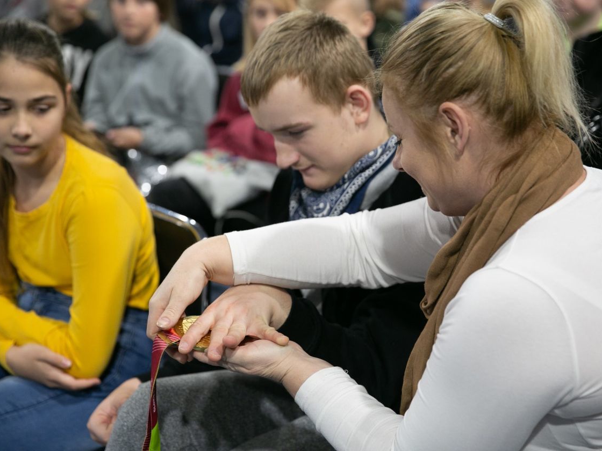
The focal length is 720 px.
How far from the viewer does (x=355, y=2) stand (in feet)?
9.23

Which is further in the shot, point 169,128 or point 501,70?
point 169,128

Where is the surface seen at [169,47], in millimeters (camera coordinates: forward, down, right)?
(3474, -855, -633)

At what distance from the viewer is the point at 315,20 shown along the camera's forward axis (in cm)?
157

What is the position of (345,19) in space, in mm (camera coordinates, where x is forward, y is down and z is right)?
(2699, -771, 166)

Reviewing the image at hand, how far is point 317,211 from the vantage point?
1.60 meters

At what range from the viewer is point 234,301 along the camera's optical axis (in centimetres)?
124

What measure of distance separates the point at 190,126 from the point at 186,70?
0.27m

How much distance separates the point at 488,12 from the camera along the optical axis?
1.08 meters

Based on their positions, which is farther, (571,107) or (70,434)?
(70,434)

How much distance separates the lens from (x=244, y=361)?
45.0 inches

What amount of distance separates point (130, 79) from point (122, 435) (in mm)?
2498

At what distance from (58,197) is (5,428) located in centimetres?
51

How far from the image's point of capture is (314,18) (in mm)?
1570

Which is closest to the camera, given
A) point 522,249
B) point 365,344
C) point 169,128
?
point 522,249

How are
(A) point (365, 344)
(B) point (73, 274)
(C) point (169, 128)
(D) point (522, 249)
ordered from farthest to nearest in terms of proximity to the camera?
(C) point (169, 128)
(B) point (73, 274)
(A) point (365, 344)
(D) point (522, 249)

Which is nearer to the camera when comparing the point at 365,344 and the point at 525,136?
the point at 525,136

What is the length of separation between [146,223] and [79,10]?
9.24 ft

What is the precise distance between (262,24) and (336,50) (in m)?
1.77

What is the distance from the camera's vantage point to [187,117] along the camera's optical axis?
3.39 meters

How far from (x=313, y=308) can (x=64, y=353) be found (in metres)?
0.63

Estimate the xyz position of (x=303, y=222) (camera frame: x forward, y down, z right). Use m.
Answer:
(1.37, -0.01, 0.00)

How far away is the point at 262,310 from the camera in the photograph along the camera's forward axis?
1.25 meters
